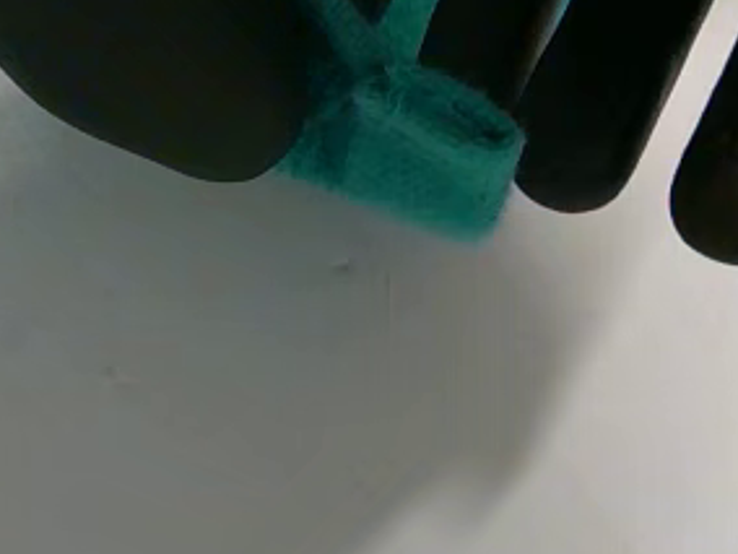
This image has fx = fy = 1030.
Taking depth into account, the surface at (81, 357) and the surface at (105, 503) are 2 cm apart.
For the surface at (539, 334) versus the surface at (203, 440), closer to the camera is the surface at (203, 440).
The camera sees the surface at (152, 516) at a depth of 13 cm.
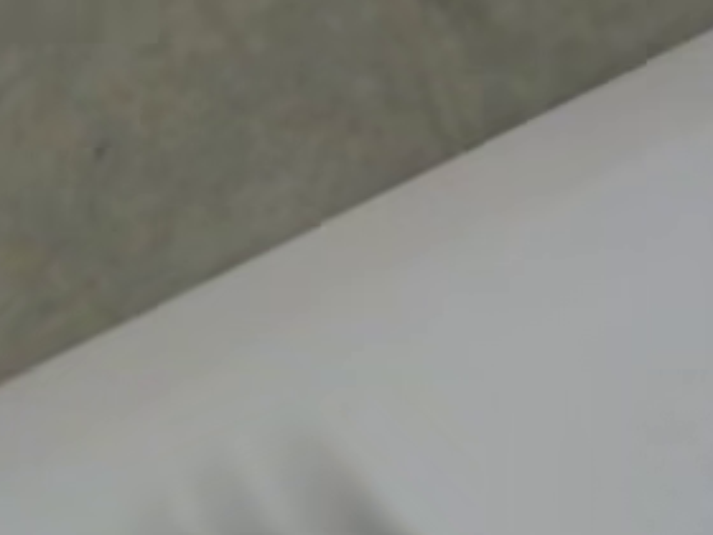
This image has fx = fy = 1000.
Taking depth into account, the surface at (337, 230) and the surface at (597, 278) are 22 cm apart.
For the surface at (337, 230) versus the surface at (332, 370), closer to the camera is the surface at (332, 370).
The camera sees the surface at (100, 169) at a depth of 58 cm.
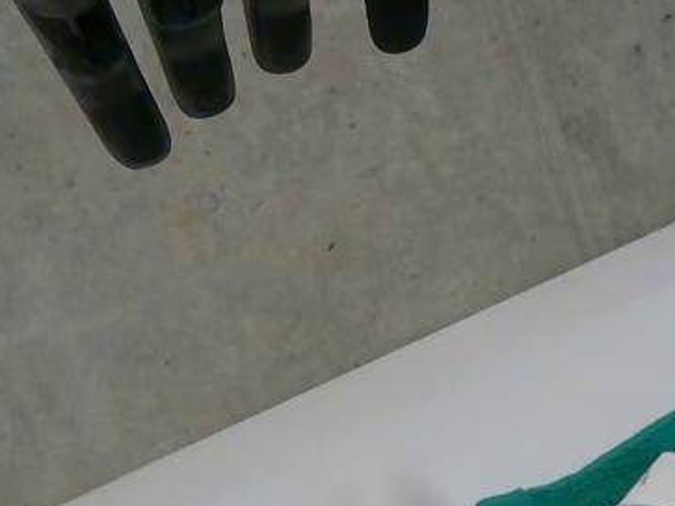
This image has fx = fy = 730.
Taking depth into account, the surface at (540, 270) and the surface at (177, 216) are 30 cm apart.
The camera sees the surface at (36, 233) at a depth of 57 cm.
